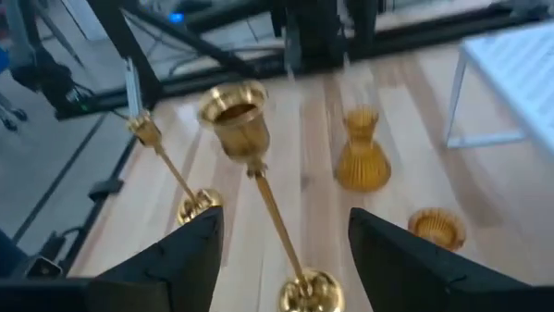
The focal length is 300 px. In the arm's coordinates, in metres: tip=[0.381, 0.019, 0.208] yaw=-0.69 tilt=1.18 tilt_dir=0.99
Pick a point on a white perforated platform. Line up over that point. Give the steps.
White perforated platform: pixel (510, 55)
Going straight down, the gripper lands: below the picture
Offset right in the picture ≈ 0.199 m
Offset up in the picture ≈ 0.191 m
Picture right, in the arm's axes = (cos(yaw), sin(yaw)) = (cos(-0.69), sin(-0.69)) = (0.771, -0.637)
Picture up, in the arm's axes = (-sin(yaw), cos(yaw)) = (0.637, 0.771)
Move = offset right * picture right + offset up * picture up = 0.199 * (0.771, -0.637) + 0.191 * (0.637, 0.771) = (0.275, 0.020) m
Goal = tip + move = (0.381, 0.019) + (0.275, 0.020) = (0.656, 0.039) m
Length of the move = sqrt(0.275^2 + 0.020^2) = 0.276 m
Lined up before the move (within 0.02 m)? 0.276 >= 0.02, so no
